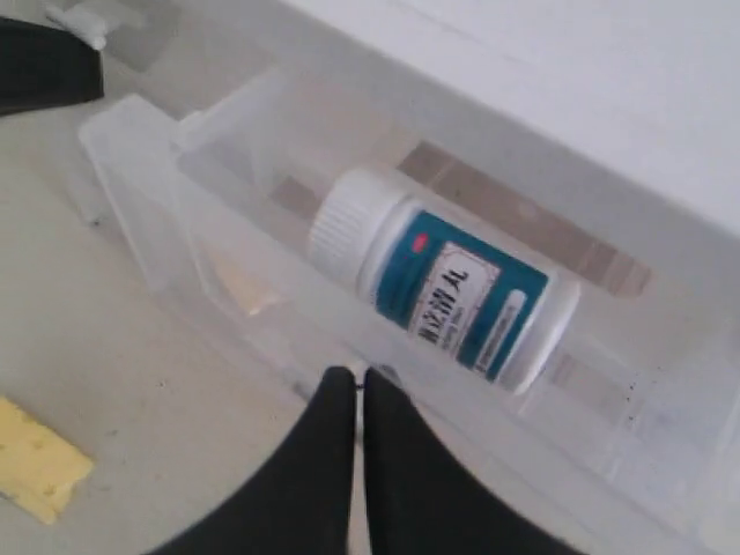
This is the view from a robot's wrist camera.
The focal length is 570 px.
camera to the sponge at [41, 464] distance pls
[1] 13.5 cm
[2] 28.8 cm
2

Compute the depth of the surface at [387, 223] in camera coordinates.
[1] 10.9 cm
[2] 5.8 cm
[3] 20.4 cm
3

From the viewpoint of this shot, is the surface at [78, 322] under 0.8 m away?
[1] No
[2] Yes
2

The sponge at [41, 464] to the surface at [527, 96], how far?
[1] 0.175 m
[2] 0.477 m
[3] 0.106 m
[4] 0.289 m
4

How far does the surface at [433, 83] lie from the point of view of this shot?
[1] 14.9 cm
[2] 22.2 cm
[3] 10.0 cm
1

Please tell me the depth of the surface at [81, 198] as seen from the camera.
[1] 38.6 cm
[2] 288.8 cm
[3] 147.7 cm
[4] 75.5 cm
1

